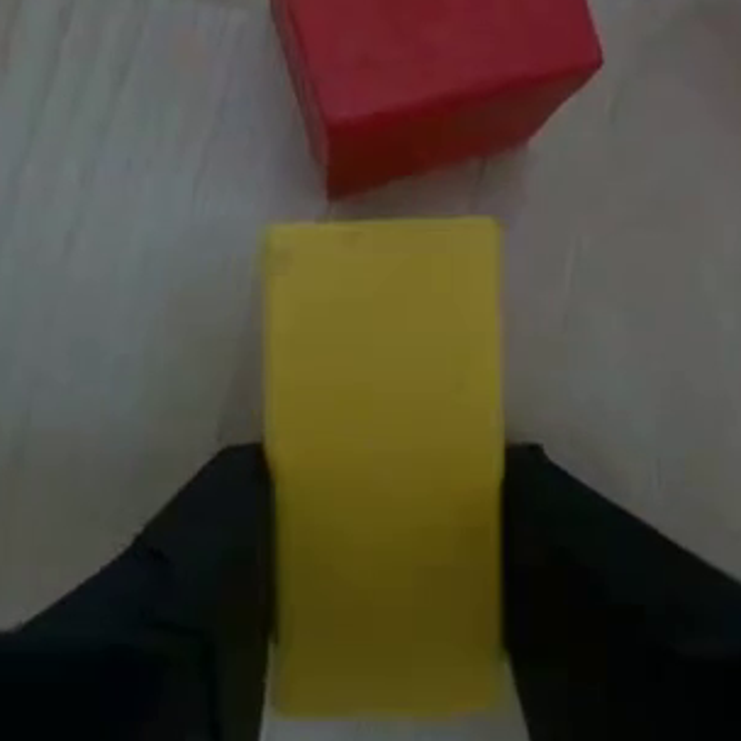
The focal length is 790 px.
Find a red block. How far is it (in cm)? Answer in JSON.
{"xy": [422, 25], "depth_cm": 7.0}
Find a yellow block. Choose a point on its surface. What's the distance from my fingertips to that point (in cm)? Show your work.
Where the fingertips would meet: at (378, 477), depth: about 10.9 cm
Yellow block: at (381, 342), depth: about 8.4 cm
Forward = object depth - fingertip depth = 8.4 - 10.9 = -2.5 cm
Right of the fingertips: about -0.2 cm
Down from the fingertips: about -1.9 cm
Total distance = sqrt(forward^2 + right^2 + down^2) = sqrt((-2.5)^2 + (-0.2)^2 + (-1.9)^2) = 3.1 cm
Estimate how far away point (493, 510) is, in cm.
8.5
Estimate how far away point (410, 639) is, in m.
0.085
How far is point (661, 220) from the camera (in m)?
0.100
